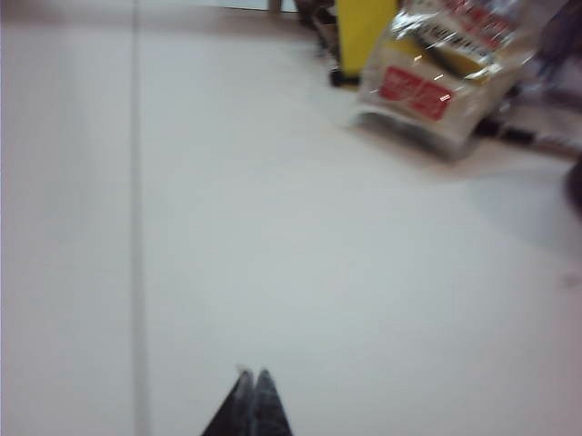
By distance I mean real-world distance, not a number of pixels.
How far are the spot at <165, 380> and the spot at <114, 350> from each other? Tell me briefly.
Just about 32 mm.
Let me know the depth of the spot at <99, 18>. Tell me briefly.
Roughly 521 mm.
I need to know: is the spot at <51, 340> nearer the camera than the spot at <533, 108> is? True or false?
True
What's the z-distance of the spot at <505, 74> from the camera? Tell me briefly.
It's roughly 377 mm from the lens.
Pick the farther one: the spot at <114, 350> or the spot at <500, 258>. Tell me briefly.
I think the spot at <500, 258>.
